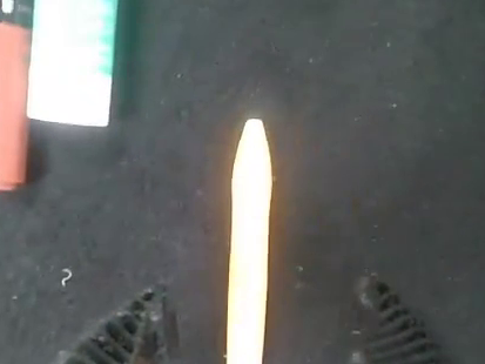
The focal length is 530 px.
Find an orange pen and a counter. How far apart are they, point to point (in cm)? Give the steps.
Orange pen: at (248, 307), depth ≈ 15.5 cm
Counter: at (463, 129), depth ≈ 15.8 cm
Gap across the image ≈ 8.2 cm
Depth gap = 15.8 - 15.5 = 0.3 cm
Total distance = √(gap across the image² + depth gap²) = √(8.2² + 0.3²) = 8.2 cm
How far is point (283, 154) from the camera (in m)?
0.15
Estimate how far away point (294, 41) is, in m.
0.15
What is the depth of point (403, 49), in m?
0.15
